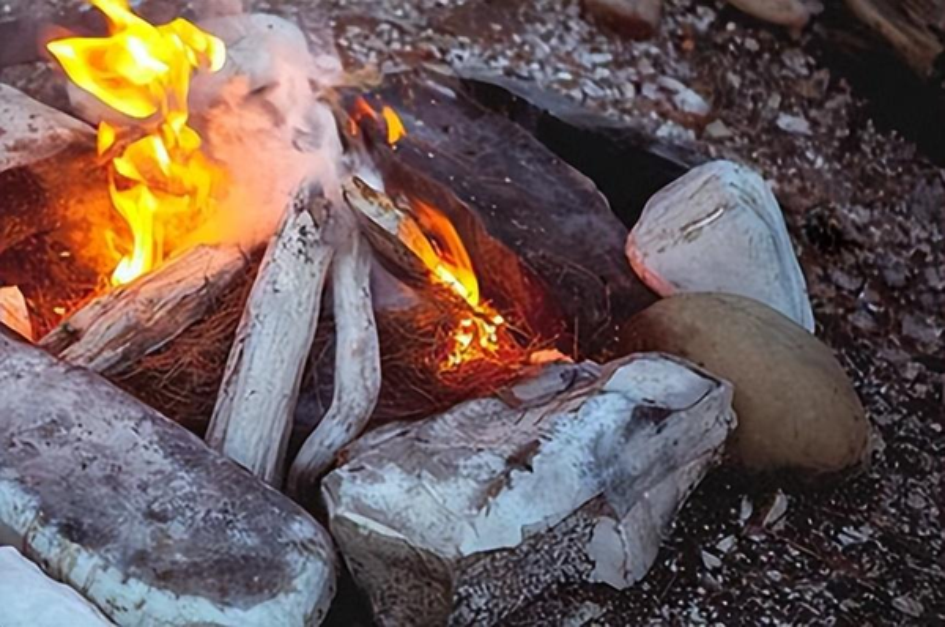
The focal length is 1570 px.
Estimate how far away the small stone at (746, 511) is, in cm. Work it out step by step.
Edges: (746, 495), (743, 524)
True size ≈ 4.7 cm
Size in pixels = √((746 − 743)² + (524 − 495)²) = 29 px
Distance from the camera = focal length × true size ÷ size in pixels = 1570 × 4.7 ÷ 29 = 254.4 cm
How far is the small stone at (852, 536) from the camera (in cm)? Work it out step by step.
Edges: (837, 538), (871, 532)
True size ≈ 5.7 cm
Size in pixels = √((871 − 837)² + (538 − 532)²) = 35 px
Distance from the camera = focal length × true size ÷ size in pixels = 1570 × 5.7 ÷ 35 = 255.7 cm
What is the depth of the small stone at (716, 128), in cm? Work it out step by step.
Edges: (703, 132), (732, 133)
True size ≈ 6.6 cm
Size in pixels = √((732 − 703)² + (133 − 132)²) = 29 px
Distance from the camera = focal length × true size ÷ size in pixels = 1570 × 6.6 ÷ 29 = 357.3 cm
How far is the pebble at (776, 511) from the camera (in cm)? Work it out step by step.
Edges: (781, 490), (762, 527)
True size ≈ 6.9 cm
Size in pixels = √((781 − 762)² + (527 − 490)²) = 42 px
Distance from the camera = focal length × true size ÷ size in pixels = 1570 × 6.9 ÷ 42 = 257.9 cm
